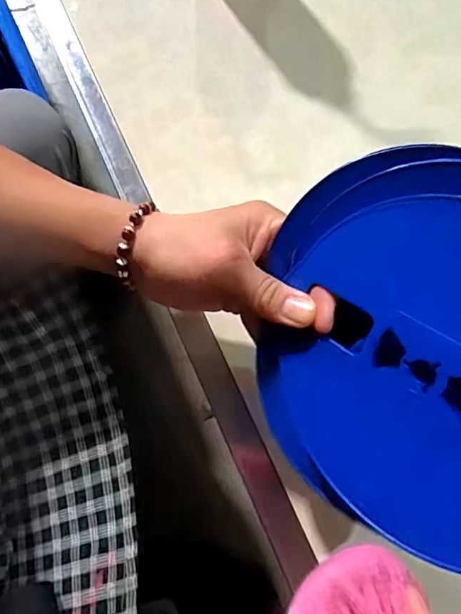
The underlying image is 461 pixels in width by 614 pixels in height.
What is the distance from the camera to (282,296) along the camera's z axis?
294 mm

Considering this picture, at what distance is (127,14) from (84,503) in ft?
1.508

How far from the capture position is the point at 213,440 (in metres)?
0.835

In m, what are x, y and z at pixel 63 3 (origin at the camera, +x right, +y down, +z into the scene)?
(-0.176, -0.318, 0.448)

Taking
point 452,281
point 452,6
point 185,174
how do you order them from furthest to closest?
point 452,6
point 185,174
point 452,281

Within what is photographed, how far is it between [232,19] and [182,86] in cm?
9.5

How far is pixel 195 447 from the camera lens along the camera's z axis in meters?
0.843

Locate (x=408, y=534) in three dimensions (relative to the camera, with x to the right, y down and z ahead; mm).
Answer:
(88, 110, 271)

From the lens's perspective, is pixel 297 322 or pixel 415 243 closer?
pixel 415 243

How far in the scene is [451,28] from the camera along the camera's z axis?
0.477m

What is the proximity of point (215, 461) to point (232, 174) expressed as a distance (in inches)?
21.31

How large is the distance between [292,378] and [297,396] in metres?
0.010

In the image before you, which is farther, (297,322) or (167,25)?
(167,25)

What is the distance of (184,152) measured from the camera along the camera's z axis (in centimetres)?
42.4

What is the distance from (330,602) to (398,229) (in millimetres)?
163

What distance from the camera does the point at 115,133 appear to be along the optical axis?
422mm

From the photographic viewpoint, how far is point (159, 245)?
0.295 meters

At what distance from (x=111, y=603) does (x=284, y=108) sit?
42.3 centimetres

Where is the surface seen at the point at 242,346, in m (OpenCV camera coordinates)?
(0.009, 0.029, 0.403)

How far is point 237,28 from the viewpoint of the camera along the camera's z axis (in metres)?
0.450

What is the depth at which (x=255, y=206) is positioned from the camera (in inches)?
11.98

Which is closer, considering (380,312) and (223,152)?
(380,312)

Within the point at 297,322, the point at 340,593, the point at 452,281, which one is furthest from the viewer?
the point at 297,322
